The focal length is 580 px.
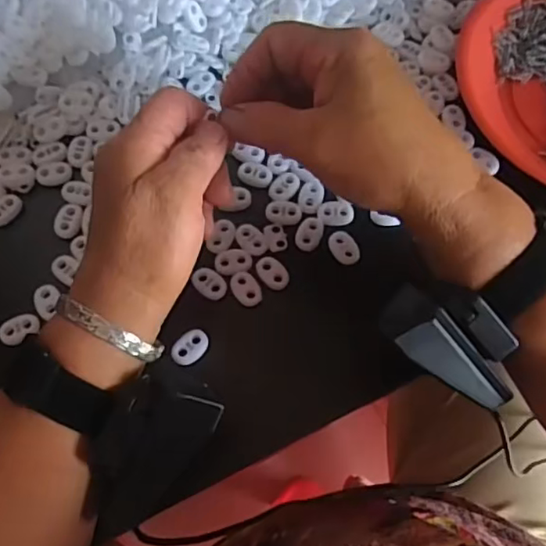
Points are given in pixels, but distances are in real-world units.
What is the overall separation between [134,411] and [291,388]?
0.110 m

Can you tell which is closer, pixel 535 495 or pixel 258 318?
pixel 258 318

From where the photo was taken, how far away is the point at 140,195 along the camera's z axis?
25.3 centimetres

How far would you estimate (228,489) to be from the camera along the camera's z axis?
96.7cm

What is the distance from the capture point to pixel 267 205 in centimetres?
36.8

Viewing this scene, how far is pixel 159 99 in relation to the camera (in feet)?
0.919

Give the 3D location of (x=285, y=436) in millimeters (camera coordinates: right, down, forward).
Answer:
(7, 93, 330)

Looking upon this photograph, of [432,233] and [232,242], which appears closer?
[432,233]

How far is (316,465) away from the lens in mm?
1026

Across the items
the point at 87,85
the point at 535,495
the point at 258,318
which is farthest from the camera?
the point at 535,495

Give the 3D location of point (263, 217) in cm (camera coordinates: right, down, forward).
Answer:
(-0.6, -3.5, 36.6)

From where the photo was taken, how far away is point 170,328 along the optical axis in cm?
33.1

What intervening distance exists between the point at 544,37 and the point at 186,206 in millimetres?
306

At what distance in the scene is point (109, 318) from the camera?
26.0 centimetres

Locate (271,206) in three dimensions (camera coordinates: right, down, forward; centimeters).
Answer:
(-0.1, -4.2, 36.8)

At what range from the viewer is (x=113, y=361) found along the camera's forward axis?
26.2cm

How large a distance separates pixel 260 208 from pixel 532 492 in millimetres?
315

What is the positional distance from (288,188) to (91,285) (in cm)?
15.3

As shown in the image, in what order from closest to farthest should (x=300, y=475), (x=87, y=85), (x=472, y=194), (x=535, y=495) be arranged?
(x=472, y=194)
(x=87, y=85)
(x=535, y=495)
(x=300, y=475)

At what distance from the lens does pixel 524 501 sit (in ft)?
1.506

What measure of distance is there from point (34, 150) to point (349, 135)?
0.225 m

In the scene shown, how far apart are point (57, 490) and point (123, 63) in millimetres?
271

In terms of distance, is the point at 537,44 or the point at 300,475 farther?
the point at 300,475
